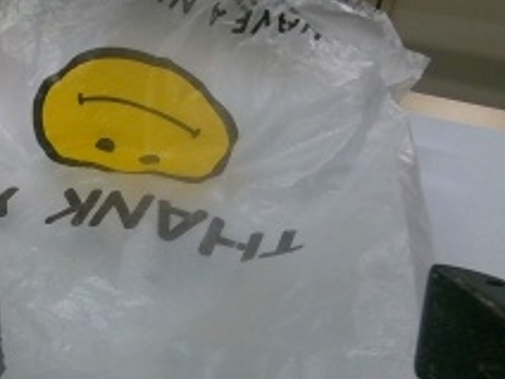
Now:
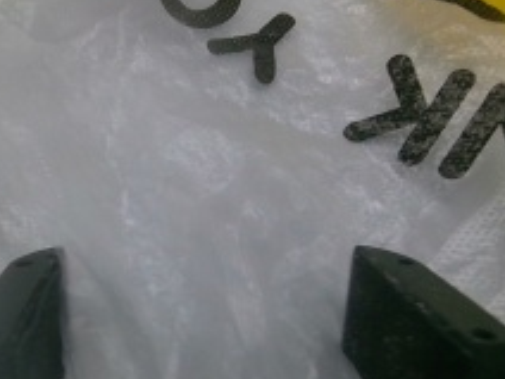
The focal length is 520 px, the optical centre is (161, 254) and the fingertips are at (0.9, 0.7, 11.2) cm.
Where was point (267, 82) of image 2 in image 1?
[3, 215]
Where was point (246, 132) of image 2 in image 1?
out of view
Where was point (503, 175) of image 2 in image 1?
[114, 221]
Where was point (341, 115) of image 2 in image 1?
[43, 217]
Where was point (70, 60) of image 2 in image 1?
out of view
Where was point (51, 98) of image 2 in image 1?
out of view
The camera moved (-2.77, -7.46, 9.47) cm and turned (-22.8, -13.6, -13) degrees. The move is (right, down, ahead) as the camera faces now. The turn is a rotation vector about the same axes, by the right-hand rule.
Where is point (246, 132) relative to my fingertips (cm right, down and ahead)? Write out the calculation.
In image 1: out of view, so can't triangulate
Estimated depth: about 11.9 cm
Right of the camera = (x - centre x) * depth / focal length = (246 - 161) * 11.9 / 520 = 1.9 cm
Down from the camera = (y - centre y) * depth / focal length = (132 - 254) * 11.9 / 520 = -2.8 cm
From the fingertips = (right, down, depth) - fingertips = (1.9, -2.8, 11.9) - (0.9, 0.7, 11.2) = (1.0, -3.5, 0.7) cm
Would closing now pinch that exact spot? no
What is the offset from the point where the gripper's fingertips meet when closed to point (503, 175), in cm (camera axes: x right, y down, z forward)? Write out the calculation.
In image 1: (114, 221)
Lens distortion: small
With the camera's turn undone = (114, 221) rotated by (22.8, 13.6, 13) degrees = (276, -1)
Shift in x = 276 - 503 = -227 px
Pixels from centre = 276 - 161 = 115 px
Depth = (focal length * move right - pixels from centre * move ahead) / shift = (520 * (-2.77) - 115 * 9.47) / (-227) = (-1440.4 - 1089.05) / (-227) = -2529.45 / (-227) = 11.1 cm
Right of the camera = (x - centre x) * depth / focal length = (503 - 161) * 11.1 / 520 = 7.3 cm
Down from the camera = (y - centre y) * depth / focal length = (175 - 254) * 11.1 / 520 = -1.7 cm
From the fingertips = (right, down, depth) - fingertips = (7.3, -1.7, 11.1) - (0.9, 0.7, 11.2) = (6.4, -2.4, -0.1) cm
Would closing now pinch that exact spot? no
